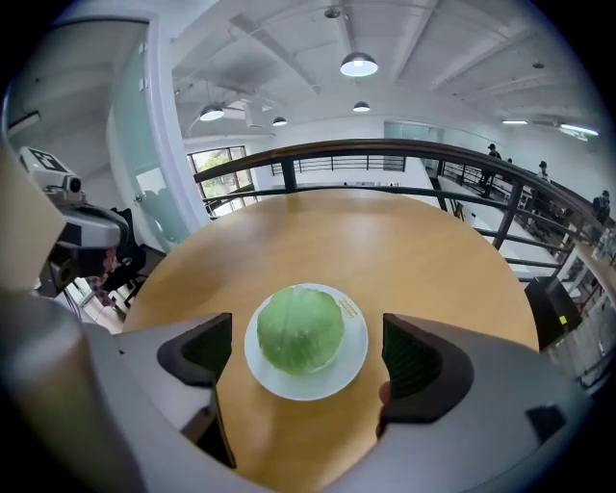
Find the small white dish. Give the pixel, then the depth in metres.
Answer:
(342,376), 0.121m
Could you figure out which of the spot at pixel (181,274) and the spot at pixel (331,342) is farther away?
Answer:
the spot at pixel (181,274)
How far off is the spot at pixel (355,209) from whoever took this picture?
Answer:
0.468m
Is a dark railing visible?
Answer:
yes
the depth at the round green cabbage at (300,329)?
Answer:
0.119m
